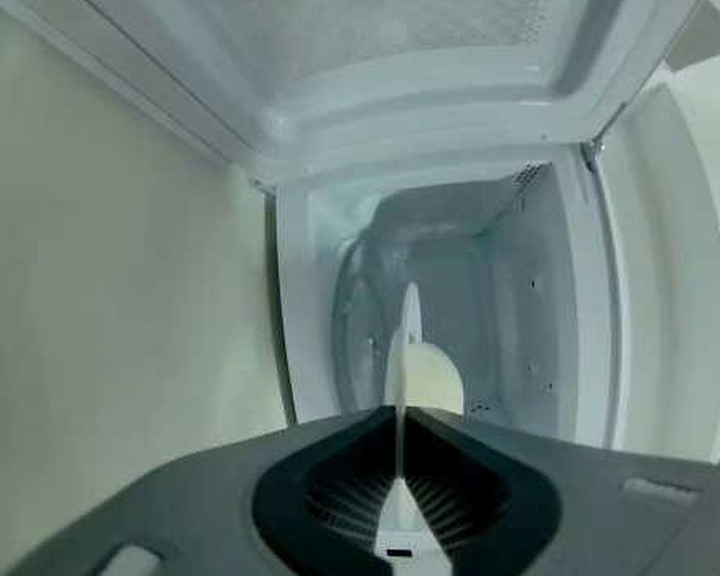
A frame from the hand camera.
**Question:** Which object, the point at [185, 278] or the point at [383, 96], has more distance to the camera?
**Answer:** Probably the point at [185, 278].

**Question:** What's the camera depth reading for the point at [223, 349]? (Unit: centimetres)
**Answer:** Looks like 14.9 centimeters.

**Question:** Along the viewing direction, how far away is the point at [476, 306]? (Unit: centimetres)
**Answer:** The depth is 37.8 centimeters.

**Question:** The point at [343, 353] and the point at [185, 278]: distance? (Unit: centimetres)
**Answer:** roughly 12.4 centimeters

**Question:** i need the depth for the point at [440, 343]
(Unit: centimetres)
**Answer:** Depth: 39.4 centimeters.

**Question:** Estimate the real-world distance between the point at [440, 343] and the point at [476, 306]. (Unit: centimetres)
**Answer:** Roughly 8.6 centimeters.

